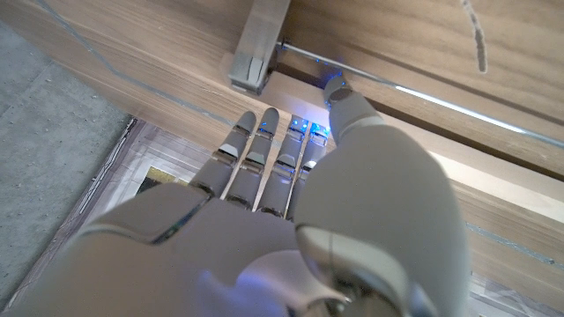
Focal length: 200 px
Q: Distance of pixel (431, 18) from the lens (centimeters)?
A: It's 7.0 cm away.
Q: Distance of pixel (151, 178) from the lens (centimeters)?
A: It's 52.7 cm away.
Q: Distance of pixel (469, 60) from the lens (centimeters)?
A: It's 7.6 cm away.
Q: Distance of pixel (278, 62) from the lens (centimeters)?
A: It's 11.2 cm away.
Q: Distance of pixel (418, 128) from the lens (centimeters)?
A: It's 11.0 cm away.
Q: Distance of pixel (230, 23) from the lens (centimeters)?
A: It's 10.6 cm away.
